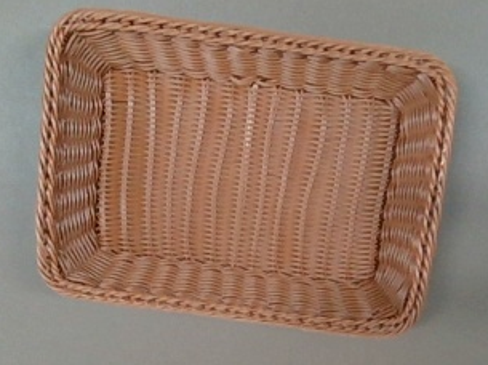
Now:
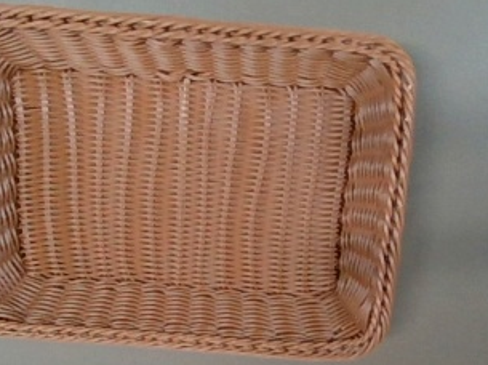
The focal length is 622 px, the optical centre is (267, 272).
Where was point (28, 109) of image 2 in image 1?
[115, 103]
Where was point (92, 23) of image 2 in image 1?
[183, 29]
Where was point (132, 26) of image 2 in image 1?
[217, 34]
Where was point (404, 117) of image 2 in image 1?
[445, 124]
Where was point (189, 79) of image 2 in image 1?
[258, 84]
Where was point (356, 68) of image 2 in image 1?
[404, 81]
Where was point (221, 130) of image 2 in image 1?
[282, 130]
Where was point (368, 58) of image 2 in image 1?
[417, 72]
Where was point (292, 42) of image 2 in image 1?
[352, 55]
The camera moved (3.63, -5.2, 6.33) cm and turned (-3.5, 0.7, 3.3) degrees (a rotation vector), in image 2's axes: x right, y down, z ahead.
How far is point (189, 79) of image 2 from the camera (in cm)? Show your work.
In image 1: (258, 84)
Lens distortion: small
Without the rotation = (258, 84) rotated by (3.5, -0.7, -3.3) degrees = (238, 43)
Parallax in x = 238 − 189 = 49 px
Pixels from centre = 238 − 267 = -29 px
Depth = (focal length × move right − pixels from centre × move ahead) ÷ parallax = (622 × 3.63 − (-29) × 6.33) ÷ 49 = (2257.86 − (-183.57)) ÷ 49 = 2441.43 ÷ 49 = 49.8 cm
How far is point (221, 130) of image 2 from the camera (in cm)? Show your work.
In image 1: (282, 130)
Lens distortion: small
Without the rotation = (282, 130) rotated by (3.5, -0.7, -3.3) degrees = (265, 89)
Parallax in x = 265 − 221 = 44 px
Pixels from centre = 265 − 267 = -2 px
Depth = (focal length × move right − pixels from centre × move ahead) ÷ parallax = (622 × 3.63 − (-2) × 6.33) ÷ 44 = (2257.86 − (-12.66)) ÷ 44 = 2270.52 ÷ 44 = 51.6 cm
